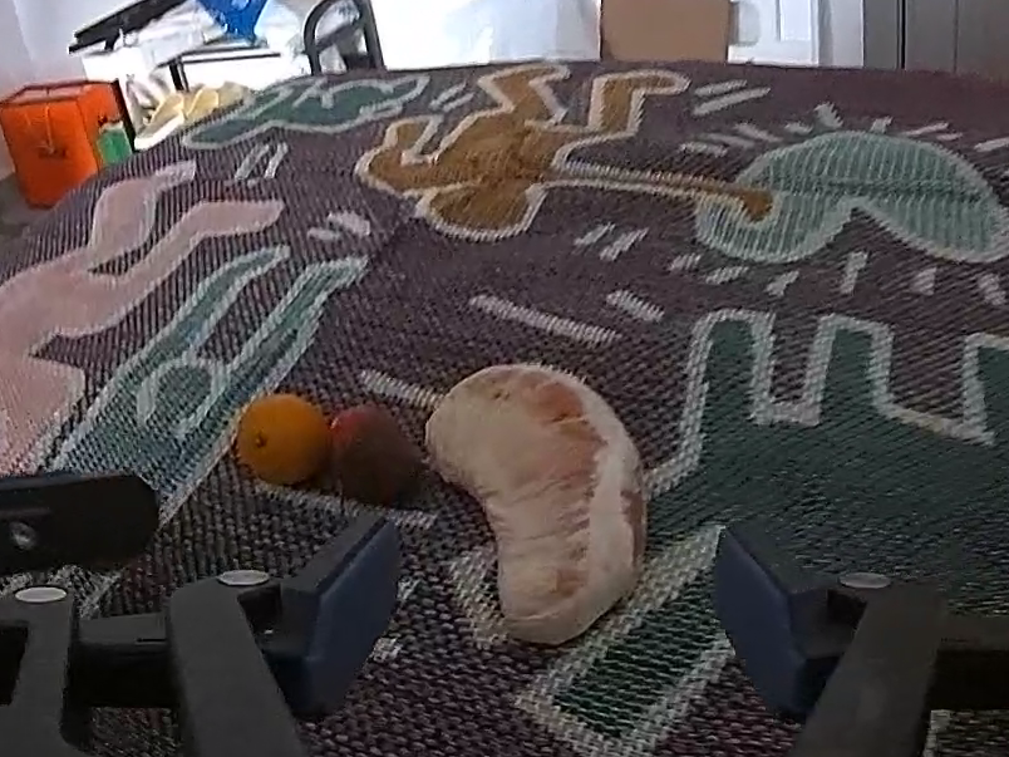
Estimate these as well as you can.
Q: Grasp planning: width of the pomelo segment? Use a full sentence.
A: Width-wise, the pomelo segment comes in at 0.039 m.
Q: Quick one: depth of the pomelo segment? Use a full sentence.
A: The estimated depth of the pomelo segment from the camera is 0.213 m.
